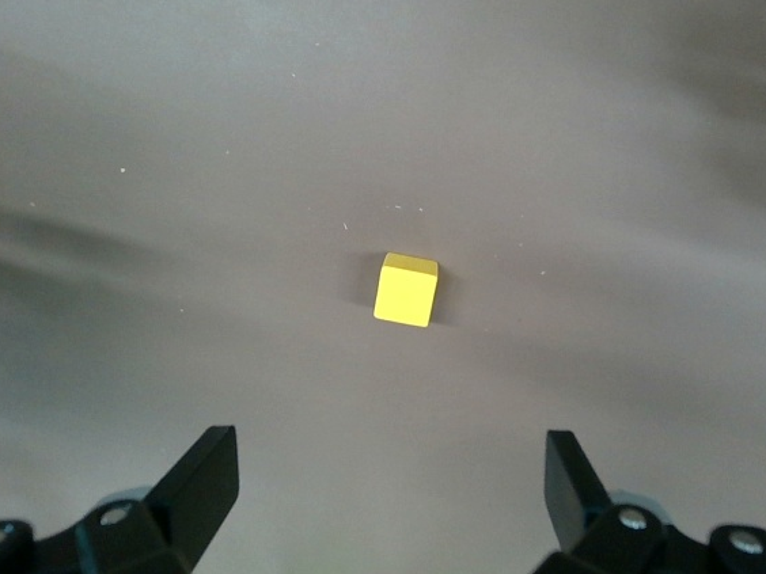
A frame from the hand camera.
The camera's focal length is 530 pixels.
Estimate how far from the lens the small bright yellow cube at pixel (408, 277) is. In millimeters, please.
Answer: 463 millimeters from the camera.
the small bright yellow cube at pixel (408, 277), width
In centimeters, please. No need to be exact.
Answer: It measures about 5 centimeters.
